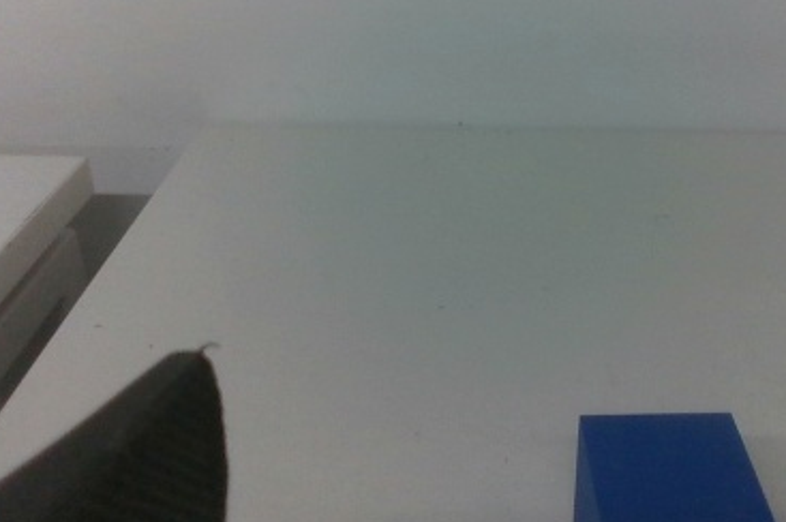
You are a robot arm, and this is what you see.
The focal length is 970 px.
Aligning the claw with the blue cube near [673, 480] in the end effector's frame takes 5.2 cm to the right and 12.0 cm down.
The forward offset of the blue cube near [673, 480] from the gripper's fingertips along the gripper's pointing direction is 13.7 cm.
